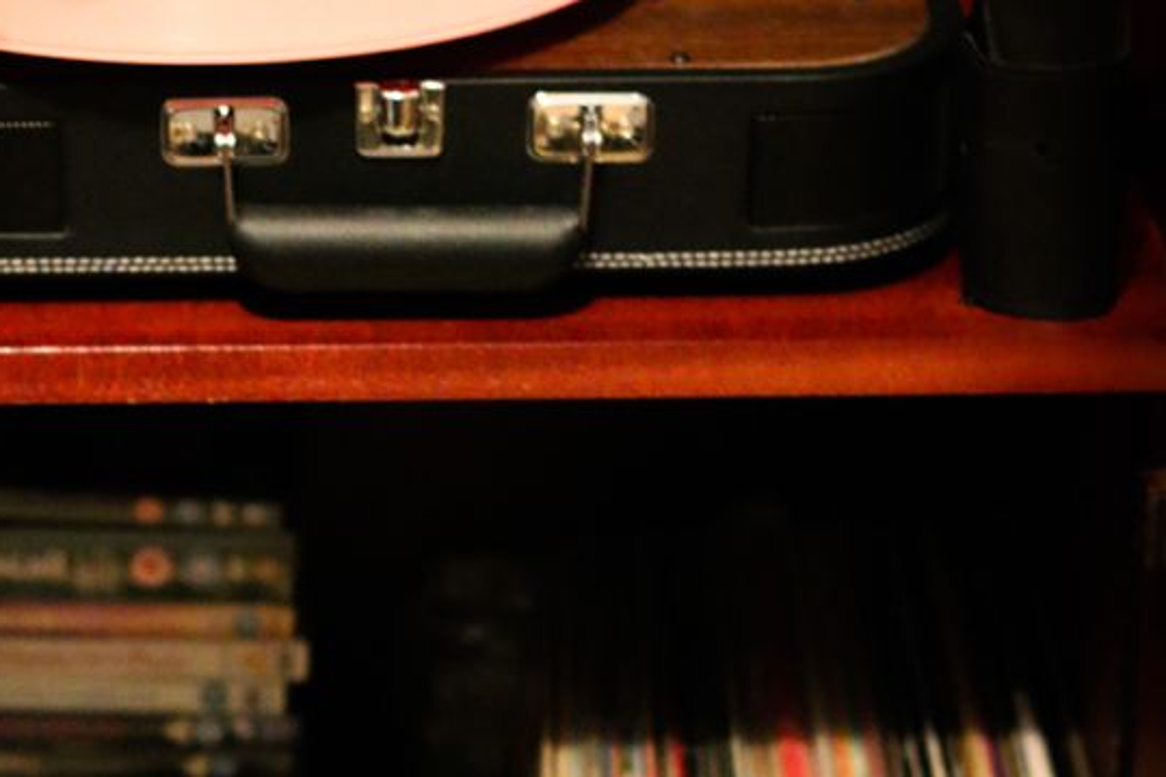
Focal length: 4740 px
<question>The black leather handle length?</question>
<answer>0.4 feet</answer>
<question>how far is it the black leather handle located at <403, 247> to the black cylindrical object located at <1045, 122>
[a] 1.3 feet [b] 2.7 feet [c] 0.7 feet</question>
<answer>c</answer>
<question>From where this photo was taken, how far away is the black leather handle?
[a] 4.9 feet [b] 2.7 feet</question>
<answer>a</answer>
